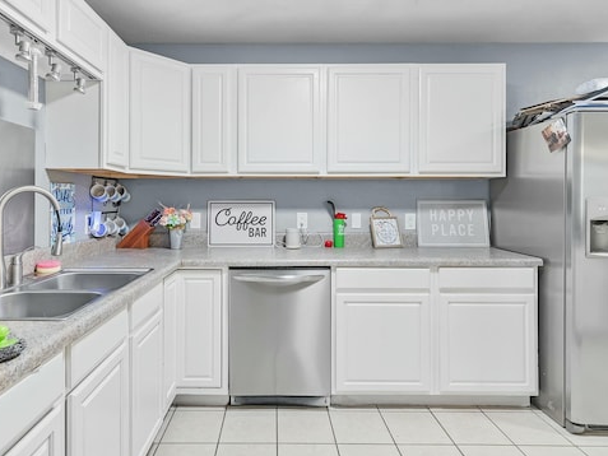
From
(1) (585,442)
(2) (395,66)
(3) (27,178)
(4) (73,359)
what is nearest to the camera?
(4) (73,359)

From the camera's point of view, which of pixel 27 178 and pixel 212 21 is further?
pixel 212 21

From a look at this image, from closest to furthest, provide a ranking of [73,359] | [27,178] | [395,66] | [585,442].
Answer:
[73,359] → [27,178] → [585,442] → [395,66]

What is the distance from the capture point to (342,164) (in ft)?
9.14

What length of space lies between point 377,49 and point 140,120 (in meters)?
1.77

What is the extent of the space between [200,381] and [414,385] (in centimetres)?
125

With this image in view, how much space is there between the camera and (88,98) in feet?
6.91

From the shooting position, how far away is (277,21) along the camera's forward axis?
263cm

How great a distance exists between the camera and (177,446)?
2.09m

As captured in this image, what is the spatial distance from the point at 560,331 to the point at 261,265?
5.49 ft

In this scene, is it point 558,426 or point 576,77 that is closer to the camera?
point 558,426

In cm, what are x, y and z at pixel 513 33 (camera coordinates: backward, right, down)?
(-297, 143, -134)

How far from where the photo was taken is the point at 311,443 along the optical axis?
217 cm

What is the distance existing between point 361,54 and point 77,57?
1.99 metres

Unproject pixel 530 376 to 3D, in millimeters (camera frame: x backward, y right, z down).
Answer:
(-2602, 1302, 855)

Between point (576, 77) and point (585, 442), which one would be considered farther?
point (576, 77)

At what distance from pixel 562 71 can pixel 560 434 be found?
2422mm

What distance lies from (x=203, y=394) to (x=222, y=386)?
5.0 inches

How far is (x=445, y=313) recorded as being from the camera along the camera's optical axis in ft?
8.41

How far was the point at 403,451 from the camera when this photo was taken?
2143 mm

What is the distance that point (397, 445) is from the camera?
220 centimetres

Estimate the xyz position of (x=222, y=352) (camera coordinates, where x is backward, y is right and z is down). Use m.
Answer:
(-2.46, -0.48, 0.73)

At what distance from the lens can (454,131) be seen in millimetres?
2811
